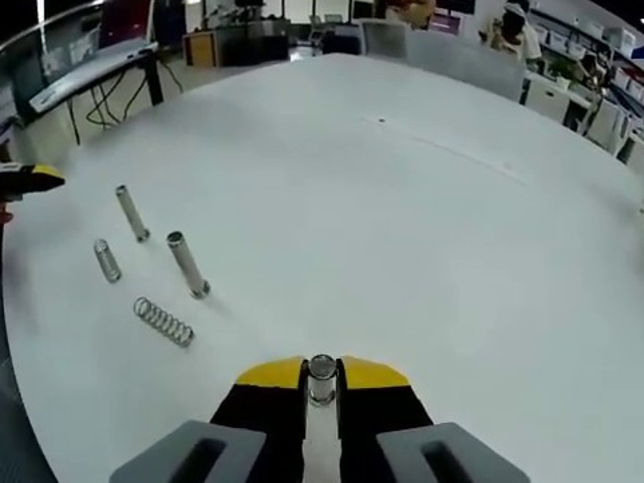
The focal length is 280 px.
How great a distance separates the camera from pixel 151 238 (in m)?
0.236

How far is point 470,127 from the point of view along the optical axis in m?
0.458

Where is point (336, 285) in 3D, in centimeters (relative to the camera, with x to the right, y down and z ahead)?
(1.1, 3.2, 20.7)

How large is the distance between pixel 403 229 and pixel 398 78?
2.139 ft

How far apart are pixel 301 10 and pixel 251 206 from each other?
17.140 feet

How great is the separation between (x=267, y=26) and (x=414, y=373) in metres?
5.023

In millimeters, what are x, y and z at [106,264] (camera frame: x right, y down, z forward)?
(-197, 22, 205)

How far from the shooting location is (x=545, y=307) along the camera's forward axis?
0.615 ft

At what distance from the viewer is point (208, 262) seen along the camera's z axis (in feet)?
0.717

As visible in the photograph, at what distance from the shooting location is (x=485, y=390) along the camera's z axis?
14.6 centimetres

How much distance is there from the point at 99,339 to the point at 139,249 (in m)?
0.096

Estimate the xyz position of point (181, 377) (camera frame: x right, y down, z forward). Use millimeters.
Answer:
(-89, 89, 151)

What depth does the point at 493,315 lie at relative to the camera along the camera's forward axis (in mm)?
186

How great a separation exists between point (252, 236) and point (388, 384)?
18.5cm

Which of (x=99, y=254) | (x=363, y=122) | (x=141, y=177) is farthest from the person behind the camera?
(x=363, y=122)

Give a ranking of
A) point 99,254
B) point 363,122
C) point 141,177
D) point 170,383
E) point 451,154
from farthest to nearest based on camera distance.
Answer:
point 363,122 → point 451,154 → point 141,177 → point 99,254 → point 170,383

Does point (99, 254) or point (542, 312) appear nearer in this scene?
point (542, 312)

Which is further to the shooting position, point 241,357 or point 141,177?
point 141,177

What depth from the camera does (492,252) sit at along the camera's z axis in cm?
23.3

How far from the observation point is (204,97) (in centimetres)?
55.3

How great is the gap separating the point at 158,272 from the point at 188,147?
9.22 inches

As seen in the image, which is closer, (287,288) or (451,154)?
(287,288)

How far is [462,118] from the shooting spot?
1.612 feet
